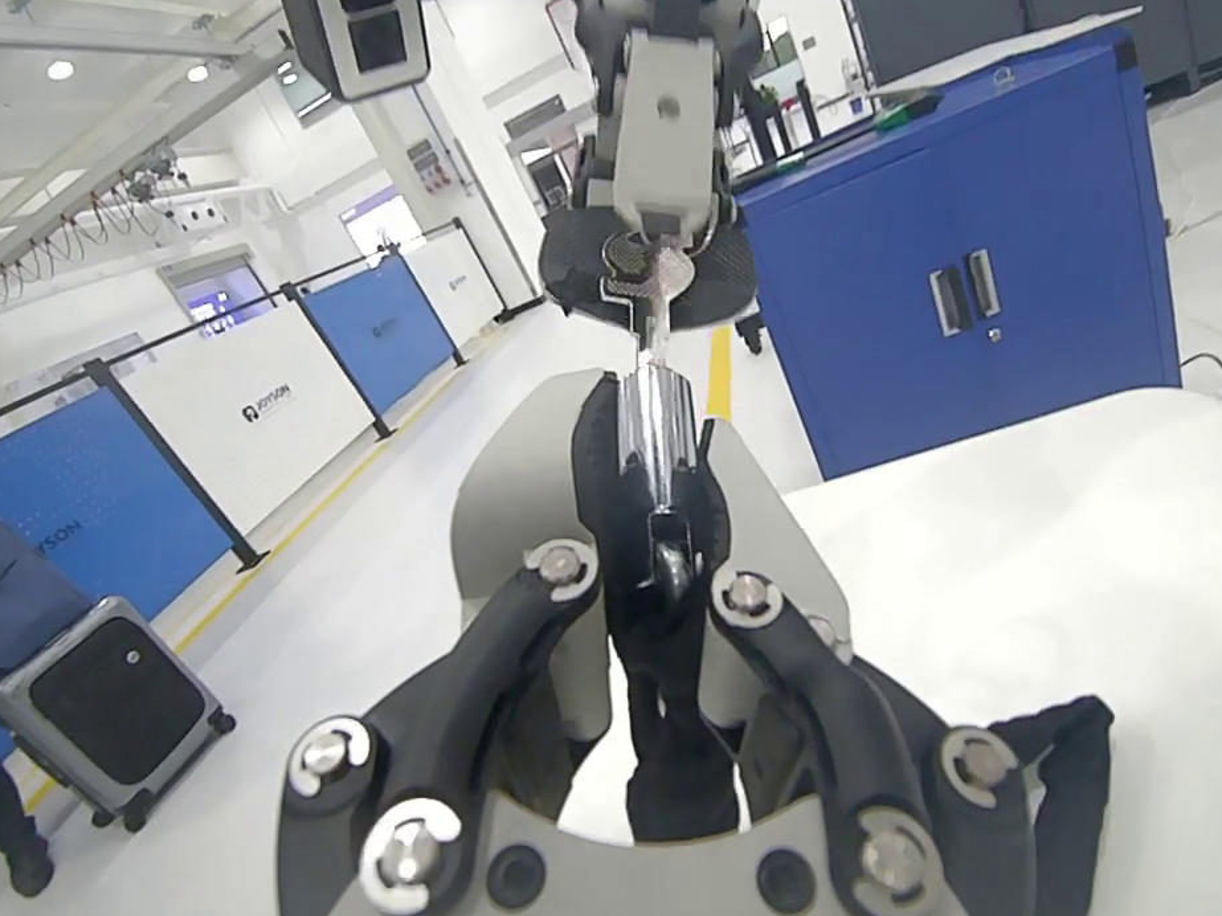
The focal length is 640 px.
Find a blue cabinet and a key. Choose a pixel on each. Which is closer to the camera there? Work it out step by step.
Blue cabinet: pixel (971, 228), depth ≈ 97.4 cm
Key: pixel (650, 268), depth ≈ 15.3 cm
Comparison: 15.3 < 97.4
Closer: key
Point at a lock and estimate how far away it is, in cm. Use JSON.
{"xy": [661, 428], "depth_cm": 13.1}
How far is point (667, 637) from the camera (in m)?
0.108
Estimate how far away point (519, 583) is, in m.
0.089
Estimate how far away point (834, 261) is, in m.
1.010
